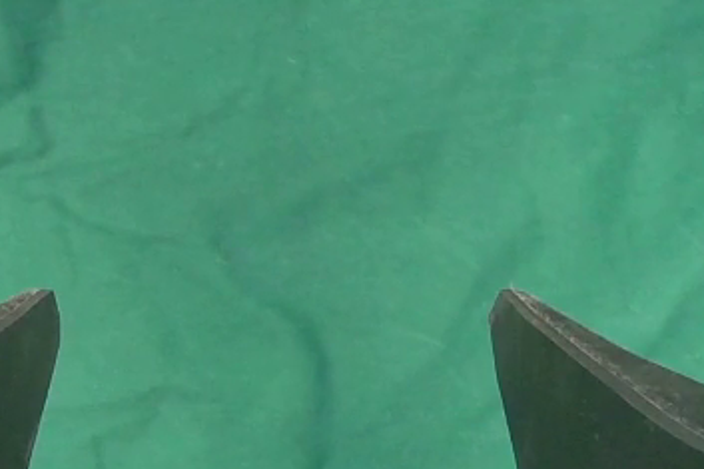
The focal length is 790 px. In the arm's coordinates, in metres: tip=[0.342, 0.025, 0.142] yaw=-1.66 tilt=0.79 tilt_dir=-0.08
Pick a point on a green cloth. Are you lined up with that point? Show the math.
Green cloth: at (282, 38)
Spot straight below the gripper: (281, 232)
Gap right in the image ≈ 0.000 m
Gap up in the image ≈ 0.067 m
Image right, in the arm's axes = (cos(yaw), sin(yaw)) = (cos(-1.66), sin(-1.66)) = (-0.089, -0.996)
Image up, in the arm's axes = (-sin(yaw), cos(yaw)) = (0.996, -0.089)
Move = gap right * image right + gap up * image up = 0.000 * (-0.089, -0.996) + 0.067 * (0.996, -0.089) = (0.067, -0.006) m
Target = tip + move = (0.342, 0.025) + (0.067, -0.006) = (0.409, 0.019) m
Length of the move = sqrt(0.067^2 + (-0.006)^2) = 0.067 m
Lined up (within 0.02 m)? 0.067 >= 0.02, so no
